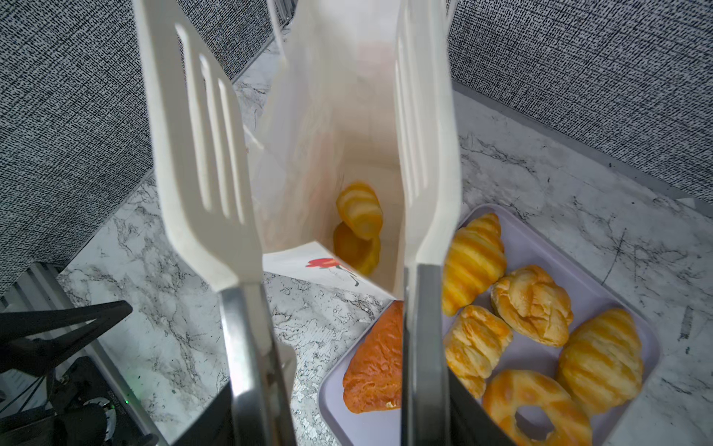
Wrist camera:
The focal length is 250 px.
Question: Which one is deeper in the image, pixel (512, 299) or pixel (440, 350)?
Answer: pixel (512, 299)

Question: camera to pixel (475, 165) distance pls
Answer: 16.3in

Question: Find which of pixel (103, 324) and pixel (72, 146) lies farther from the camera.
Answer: pixel (72, 146)

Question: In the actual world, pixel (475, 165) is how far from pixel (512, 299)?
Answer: 8.0in

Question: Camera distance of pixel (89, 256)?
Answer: 18.2in

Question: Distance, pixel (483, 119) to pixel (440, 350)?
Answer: 18.4in

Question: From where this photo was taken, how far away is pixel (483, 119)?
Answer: 17.2in

